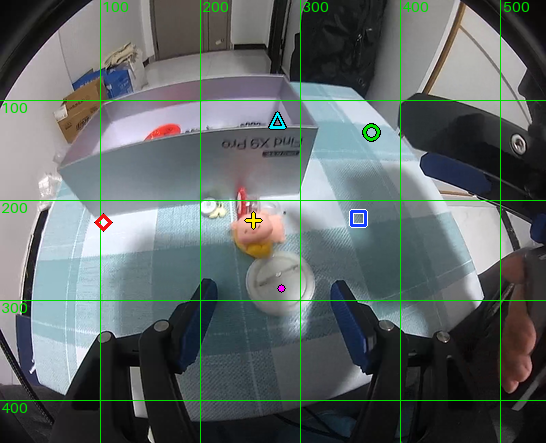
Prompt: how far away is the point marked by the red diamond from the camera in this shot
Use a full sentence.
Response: The point marked by the red diamond has a depth from the camera of 13.3cm.

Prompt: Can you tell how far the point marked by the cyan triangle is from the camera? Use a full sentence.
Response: The camera is separated from the point marked by the cyan triangle by 18.5cm.

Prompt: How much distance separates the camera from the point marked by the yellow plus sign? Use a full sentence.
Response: The distance from the camera to the point marked by the yellow plus sign is 12.1cm.

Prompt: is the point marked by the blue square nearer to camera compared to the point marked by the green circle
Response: Yes.

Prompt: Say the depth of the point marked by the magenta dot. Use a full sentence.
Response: From the lens, the point marked by the magenta dot is about 12.4cm away.

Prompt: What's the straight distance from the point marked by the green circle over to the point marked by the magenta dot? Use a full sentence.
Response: A straight line from the point marked by the green circle to the point marked by the magenta dot would be 22.5cm long.

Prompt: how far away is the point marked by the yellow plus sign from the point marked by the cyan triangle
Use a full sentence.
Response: A straight line from the point marked by the cyan triangle to the point marked by the yellow plus sign would be 12.2cm long.

